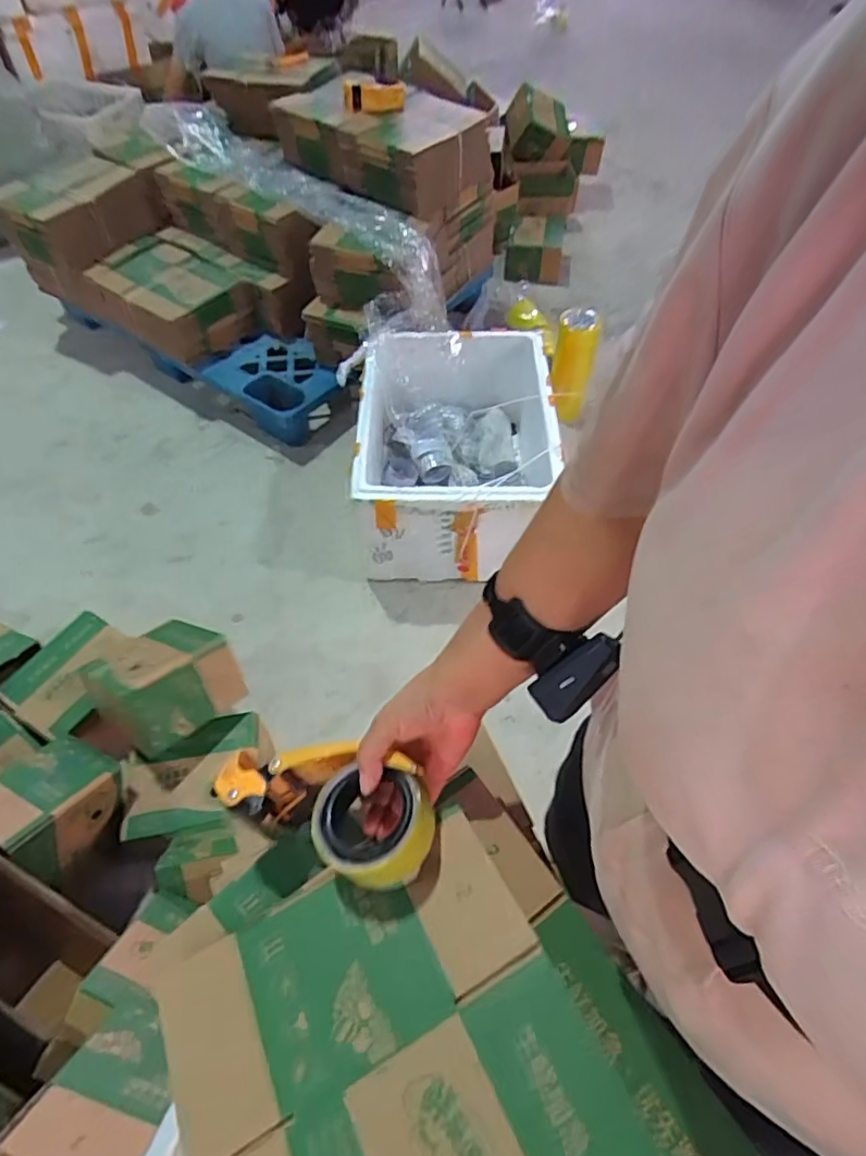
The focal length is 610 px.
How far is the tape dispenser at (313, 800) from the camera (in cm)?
50.4
